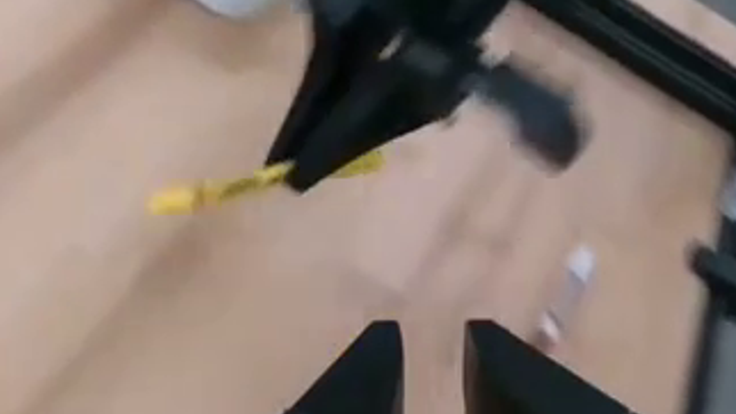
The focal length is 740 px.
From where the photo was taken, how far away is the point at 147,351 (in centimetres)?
39.6

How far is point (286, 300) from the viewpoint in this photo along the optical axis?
0.44 metres

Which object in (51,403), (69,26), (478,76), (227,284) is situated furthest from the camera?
(69,26)

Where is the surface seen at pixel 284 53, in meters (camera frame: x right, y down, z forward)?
(-0.062, -0.113, 0.554)

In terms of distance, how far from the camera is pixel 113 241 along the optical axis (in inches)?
16.73

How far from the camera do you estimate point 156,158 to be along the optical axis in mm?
466

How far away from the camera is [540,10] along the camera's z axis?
0.69 m

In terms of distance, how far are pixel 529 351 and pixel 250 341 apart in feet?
1.13

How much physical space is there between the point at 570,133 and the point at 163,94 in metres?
0.31

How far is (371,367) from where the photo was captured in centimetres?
8.7

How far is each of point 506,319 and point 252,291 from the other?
169 millimetres

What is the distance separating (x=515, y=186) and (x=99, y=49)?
0.31 metres

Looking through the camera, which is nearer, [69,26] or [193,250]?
[193,250]

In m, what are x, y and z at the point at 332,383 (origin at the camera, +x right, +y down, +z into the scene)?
(-0.004, 0.020, 0.083)

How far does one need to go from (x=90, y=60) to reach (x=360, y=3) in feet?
0.82

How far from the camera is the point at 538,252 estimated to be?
1.736 feet

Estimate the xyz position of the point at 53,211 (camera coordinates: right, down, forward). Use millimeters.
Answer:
(-180, 3, 422)

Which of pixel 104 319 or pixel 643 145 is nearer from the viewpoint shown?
pixel 104 319

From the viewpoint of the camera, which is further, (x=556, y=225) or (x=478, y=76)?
(x=556, y=225)

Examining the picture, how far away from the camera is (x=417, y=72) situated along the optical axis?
0.31 metres

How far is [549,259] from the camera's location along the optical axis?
53.0 centimetres

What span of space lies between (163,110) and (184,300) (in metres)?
0.14

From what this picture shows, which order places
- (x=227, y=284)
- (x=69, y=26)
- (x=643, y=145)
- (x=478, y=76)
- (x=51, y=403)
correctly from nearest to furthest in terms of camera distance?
(x=478, y=76), (x=51, y=403), (x=227, y=284), (x=69, y=26), (x=643, y=145)
